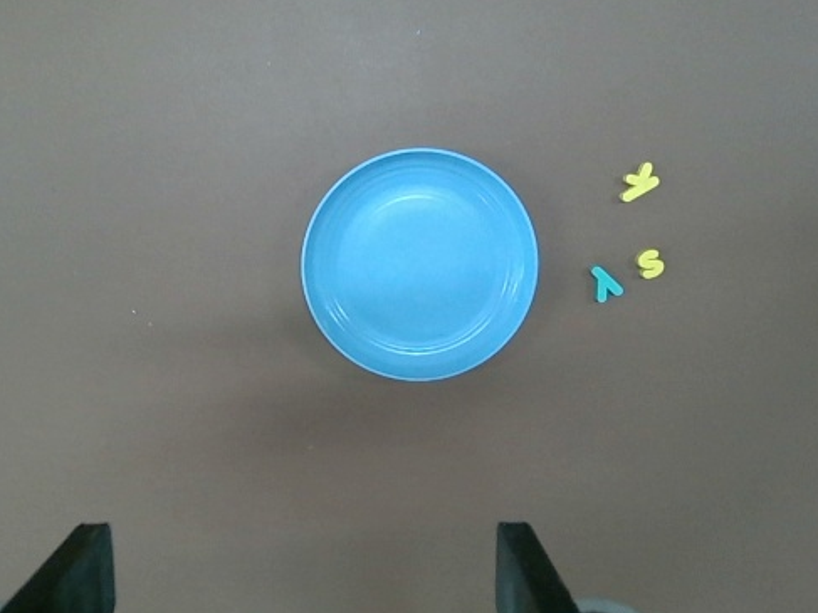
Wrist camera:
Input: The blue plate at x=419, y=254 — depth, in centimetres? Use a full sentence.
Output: The camera sees the blue plate at x=419, y=254 at a depth of 56.1 cm.
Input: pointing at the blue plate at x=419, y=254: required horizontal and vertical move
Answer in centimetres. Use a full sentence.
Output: Relative to where the gripper currently aims, the blue plate at x=419, y=254 lies 7.1 cm to the right and 5.9 cm up.
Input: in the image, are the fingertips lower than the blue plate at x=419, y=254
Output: Yes.
